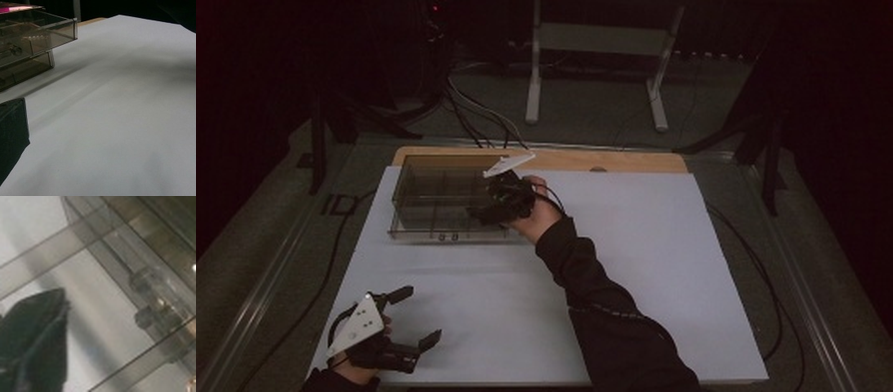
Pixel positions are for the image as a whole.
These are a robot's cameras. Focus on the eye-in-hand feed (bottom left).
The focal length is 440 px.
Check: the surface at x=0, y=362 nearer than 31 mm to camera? no
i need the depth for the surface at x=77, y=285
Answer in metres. 0.288
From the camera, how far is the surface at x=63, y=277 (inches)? 11.6
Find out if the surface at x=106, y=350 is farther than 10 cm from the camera yes
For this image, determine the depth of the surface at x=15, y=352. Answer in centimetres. 7.4
